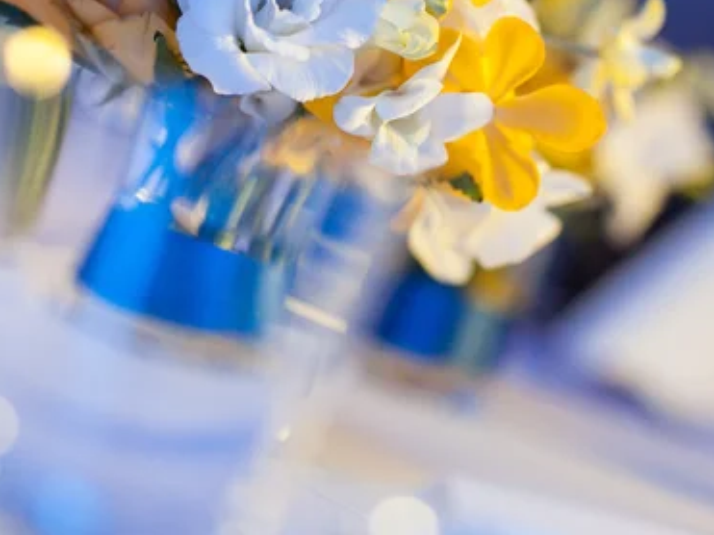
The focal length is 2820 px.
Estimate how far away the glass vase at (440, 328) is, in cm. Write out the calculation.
Edges: (370, 326), (509, 326)
Physical size: about 6.8 cm
Size in the image = 509 - 370 = 139 px
Depth = focal length * physical size / size in the image = 2820 * 6.8 / 139 = 138.0 cm
